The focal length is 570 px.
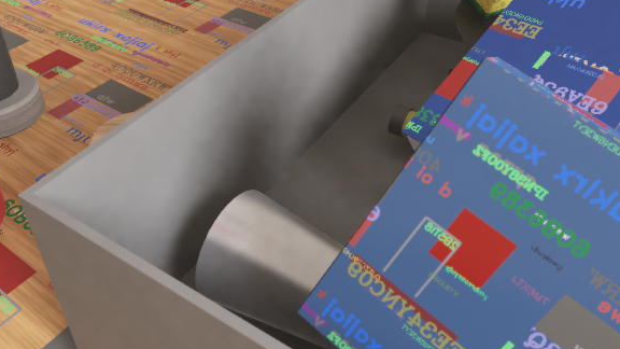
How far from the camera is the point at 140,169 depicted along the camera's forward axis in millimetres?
360

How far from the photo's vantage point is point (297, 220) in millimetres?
407

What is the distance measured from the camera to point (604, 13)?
0.436 meters

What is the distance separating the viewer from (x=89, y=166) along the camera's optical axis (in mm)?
318

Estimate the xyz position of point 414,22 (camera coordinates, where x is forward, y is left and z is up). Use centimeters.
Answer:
(73.9, -13.2, 19.4)

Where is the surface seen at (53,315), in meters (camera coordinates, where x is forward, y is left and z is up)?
(0.431, 0.198, -0.109)

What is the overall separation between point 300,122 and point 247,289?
21.1 cm

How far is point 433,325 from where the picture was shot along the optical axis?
0.954 ft

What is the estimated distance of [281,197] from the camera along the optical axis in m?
0.534

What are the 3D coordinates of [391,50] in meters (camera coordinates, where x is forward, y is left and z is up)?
(0.699, -0.097, 0.150)

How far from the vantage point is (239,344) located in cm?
24.0

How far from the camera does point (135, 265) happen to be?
256 millimetres

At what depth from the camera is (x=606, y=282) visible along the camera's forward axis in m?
0.259
